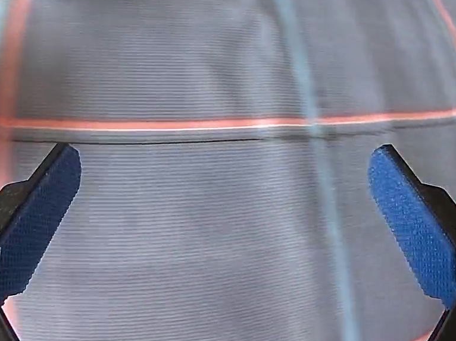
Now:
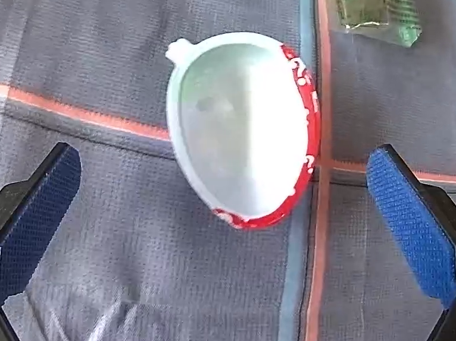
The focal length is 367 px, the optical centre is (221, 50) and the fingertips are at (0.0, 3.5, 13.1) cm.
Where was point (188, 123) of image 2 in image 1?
out of view
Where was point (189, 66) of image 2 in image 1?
out of view
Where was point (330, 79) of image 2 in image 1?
[21, 46]
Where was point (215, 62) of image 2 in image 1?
out of view
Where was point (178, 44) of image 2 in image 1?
out of view
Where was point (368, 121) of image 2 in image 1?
[55, 79]
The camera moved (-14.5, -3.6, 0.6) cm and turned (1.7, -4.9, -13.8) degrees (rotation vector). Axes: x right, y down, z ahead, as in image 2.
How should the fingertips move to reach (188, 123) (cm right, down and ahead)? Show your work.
Match in image 1: out of view, so can't triangulate
Depth by eye: about 13.6 cm
Right of the camera = (x - centre x) * depth / focal length = (188 - 221) * 13.6 / 367 = -1.2 cm
Down from the camera = (y - centre y) * depth / focal length = (123 - 50) * 13.6 / 367 = 2.7 cm
Offset = (right, down, depth) - fingertips = (-1.2, 2.7, 13.6) - (0.0, 3.5, 13.1) = (-1.2, -0.8, 0.5) cm
Between the fingers? maybe
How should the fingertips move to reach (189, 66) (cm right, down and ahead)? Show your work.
Match in image 1: out of view, so can't triangulate
Depth by eye: about 13.9 cm
Right of the camera = (x - centre x) * depth / focal length = (189 - 221) * 13.9 / 367 = -1.2 cm
Down from the camera = (y - centre y) * depth / focal length = (66 - 50) * 13.9 / 367 = 0.6 cm
Offset = (right, down, depth) - fingertips = (-1.2, 0.6, 13.9) - (0.0, 3.5, 13.1) = (-1.2, -2.9, 0.8) cm
Between the fingers? no
